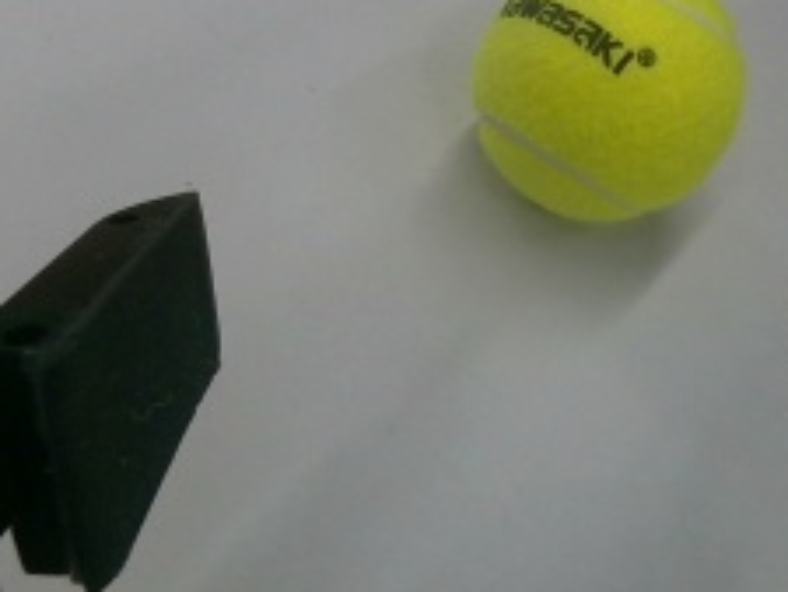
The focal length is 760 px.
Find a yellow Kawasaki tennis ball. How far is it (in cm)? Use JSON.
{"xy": [611, 75], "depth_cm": 16.4}
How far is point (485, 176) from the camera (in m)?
0.22
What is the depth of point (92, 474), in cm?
7.4
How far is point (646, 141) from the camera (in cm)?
16.9
